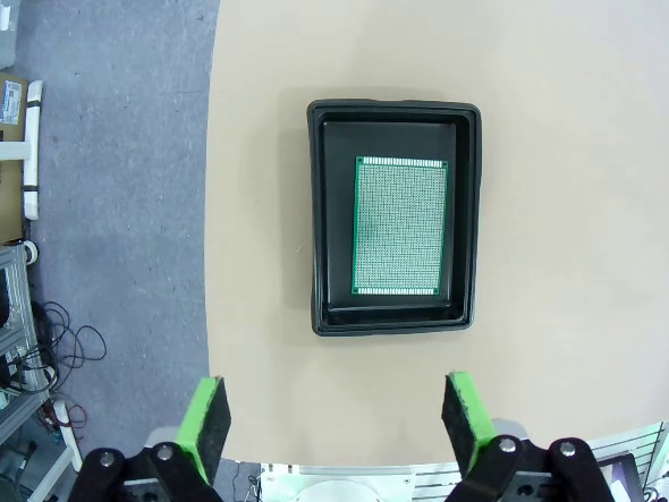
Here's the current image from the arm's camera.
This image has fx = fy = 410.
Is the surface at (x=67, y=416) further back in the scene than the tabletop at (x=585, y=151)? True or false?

true

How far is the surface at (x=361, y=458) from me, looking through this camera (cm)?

40.0 cm

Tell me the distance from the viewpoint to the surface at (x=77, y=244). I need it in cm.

121.4 cm

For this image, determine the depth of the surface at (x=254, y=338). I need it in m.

0.367 m

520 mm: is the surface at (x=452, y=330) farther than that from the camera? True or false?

false

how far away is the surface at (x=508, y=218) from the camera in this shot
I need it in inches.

13.9 in

